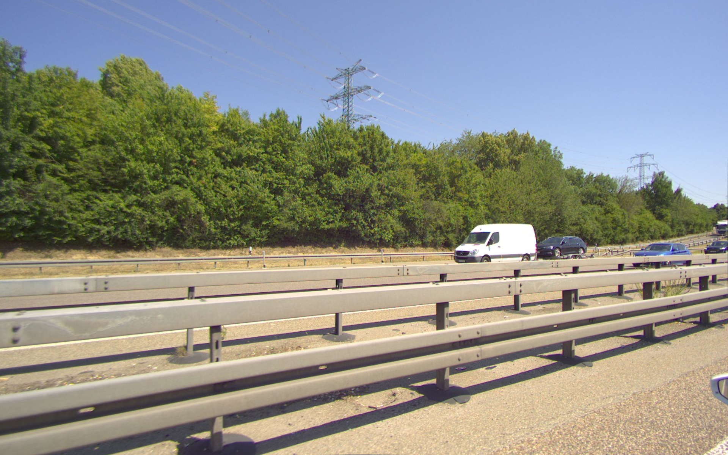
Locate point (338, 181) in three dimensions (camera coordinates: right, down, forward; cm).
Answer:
(-243, -399, 3186)

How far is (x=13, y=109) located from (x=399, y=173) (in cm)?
2970

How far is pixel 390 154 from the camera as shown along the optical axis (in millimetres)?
40103

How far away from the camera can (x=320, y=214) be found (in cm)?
3122

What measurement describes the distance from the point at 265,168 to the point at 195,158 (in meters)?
5.52

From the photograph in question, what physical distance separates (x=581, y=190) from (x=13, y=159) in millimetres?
81614

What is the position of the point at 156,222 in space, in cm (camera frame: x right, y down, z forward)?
(-1359, -52, 2417)

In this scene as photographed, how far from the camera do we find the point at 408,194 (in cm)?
3950

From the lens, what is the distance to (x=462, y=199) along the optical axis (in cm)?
4828

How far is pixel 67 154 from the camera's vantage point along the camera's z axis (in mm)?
22877

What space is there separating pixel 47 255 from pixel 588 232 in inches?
2871

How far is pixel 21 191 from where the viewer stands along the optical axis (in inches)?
825

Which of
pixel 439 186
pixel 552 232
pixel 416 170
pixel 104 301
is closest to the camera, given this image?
pixel 104 301

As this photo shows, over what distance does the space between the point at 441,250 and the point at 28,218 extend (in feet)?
97.4

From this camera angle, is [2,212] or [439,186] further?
[439,186]

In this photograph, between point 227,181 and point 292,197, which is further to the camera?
point 292,197

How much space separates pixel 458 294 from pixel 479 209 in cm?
4517

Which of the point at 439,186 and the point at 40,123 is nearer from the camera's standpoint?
the point at 40,123

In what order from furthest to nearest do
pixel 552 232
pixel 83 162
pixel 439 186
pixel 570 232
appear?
1. pixel 570 232
2. pixel 552 232
3. pixel 439 186
4. pixel 83 162

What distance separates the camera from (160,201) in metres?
24.6

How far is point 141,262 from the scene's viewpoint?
22643 mm

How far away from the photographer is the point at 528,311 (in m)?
7.20

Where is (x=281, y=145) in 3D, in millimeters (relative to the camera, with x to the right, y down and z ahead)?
(-7445, -7093, 32549)
